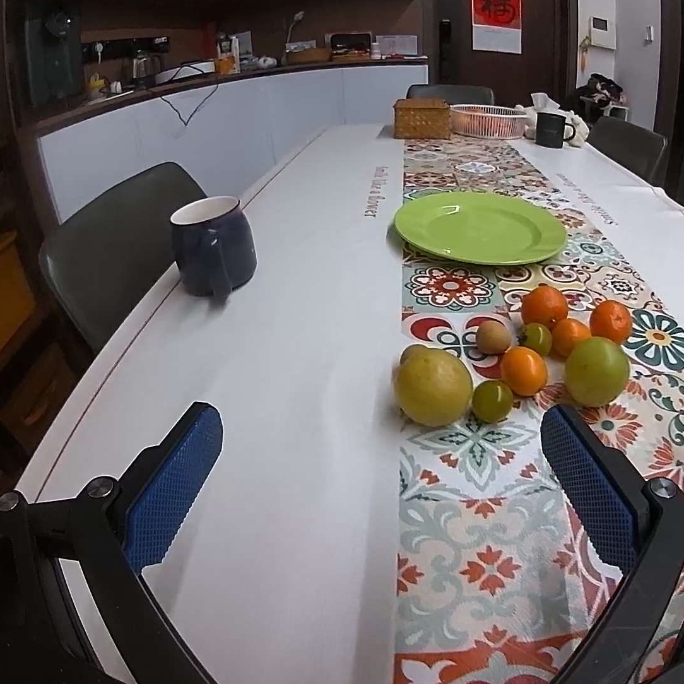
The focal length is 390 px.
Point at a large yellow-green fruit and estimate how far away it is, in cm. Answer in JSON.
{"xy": [433, 386], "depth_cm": 22.7}
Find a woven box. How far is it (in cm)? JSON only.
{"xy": [416, 118], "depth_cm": 98.8}
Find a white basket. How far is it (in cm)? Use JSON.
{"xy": [472, 121], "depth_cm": 101.4}
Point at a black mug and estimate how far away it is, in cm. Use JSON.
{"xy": [212, 238], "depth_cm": 34.0}
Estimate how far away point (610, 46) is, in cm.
178.3
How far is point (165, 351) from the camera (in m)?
0.32
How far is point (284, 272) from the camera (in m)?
0.42
